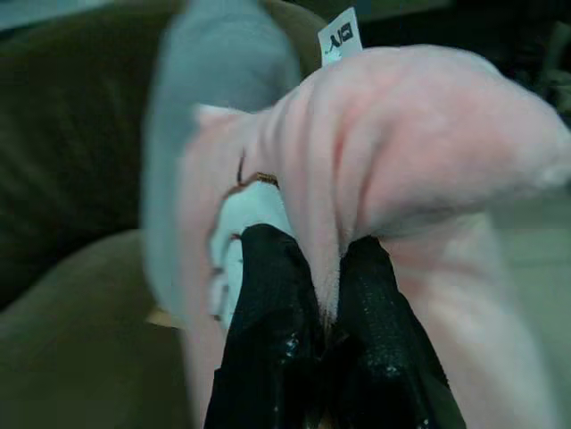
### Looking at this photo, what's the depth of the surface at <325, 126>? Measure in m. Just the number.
0.072

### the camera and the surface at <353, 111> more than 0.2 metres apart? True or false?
false

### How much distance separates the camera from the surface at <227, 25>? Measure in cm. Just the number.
34.4

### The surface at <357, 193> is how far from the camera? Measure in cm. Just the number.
6.9

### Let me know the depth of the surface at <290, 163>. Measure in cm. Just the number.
7.9

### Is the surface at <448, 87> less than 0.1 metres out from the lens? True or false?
true

